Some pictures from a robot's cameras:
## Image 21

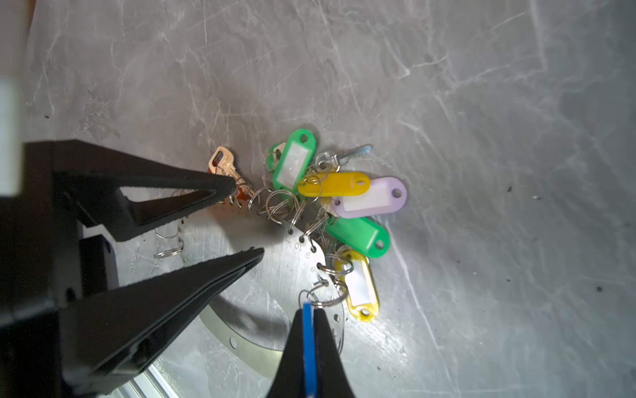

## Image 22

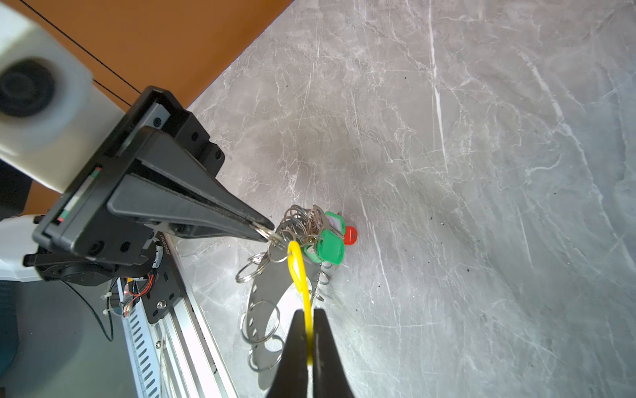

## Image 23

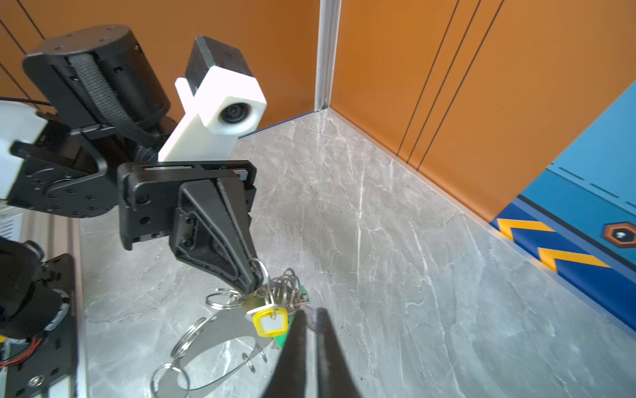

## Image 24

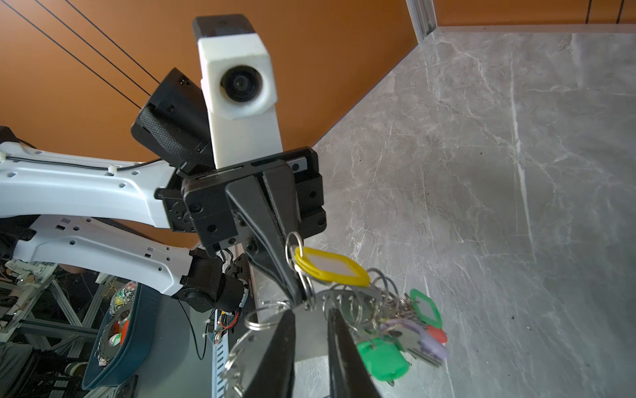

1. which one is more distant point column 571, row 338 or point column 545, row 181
Point column 545, row 181
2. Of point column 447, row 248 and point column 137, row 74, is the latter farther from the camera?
Yes
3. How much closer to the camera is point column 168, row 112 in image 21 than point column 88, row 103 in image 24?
26.1 centimeters
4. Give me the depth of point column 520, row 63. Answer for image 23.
Around 38.3 centimeters
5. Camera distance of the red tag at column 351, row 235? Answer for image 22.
Around 29.3 centimeters
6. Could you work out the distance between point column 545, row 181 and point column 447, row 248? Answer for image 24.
Around 13.8 centimeters
